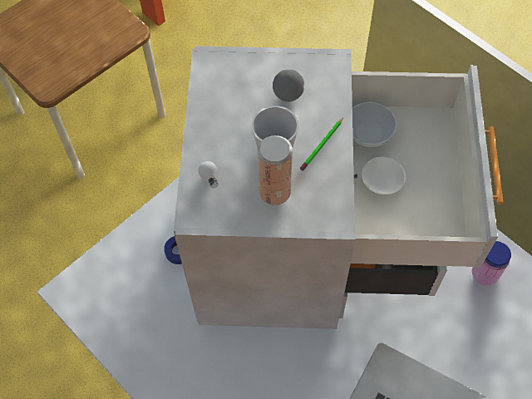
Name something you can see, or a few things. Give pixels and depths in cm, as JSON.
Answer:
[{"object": "bowl", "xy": [372, 124], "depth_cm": 149.9}]

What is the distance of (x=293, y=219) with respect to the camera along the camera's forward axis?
49.23 inches

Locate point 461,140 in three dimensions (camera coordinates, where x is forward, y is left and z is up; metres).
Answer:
(1.439, -0.368, 0.110)

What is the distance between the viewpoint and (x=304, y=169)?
129.2 cm

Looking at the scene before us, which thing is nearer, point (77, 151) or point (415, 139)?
point (415, 139)

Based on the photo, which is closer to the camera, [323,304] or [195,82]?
[195,82]

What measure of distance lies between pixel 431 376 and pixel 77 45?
1.56 meters

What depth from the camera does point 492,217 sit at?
126.5 centimetres

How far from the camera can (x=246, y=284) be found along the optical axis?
1.41m

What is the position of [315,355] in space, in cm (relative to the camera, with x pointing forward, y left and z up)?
(158.2, -10.2, -32.2)

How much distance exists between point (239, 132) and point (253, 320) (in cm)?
44.2

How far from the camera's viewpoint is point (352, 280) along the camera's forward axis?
1432mm

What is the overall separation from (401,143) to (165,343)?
2.088 ft

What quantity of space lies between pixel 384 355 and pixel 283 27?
182.9 cm

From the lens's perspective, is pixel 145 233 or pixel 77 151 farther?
pixel 77 151

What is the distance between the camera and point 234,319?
158.1cm

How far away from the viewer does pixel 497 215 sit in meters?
2.19

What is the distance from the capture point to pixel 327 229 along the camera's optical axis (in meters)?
1.24
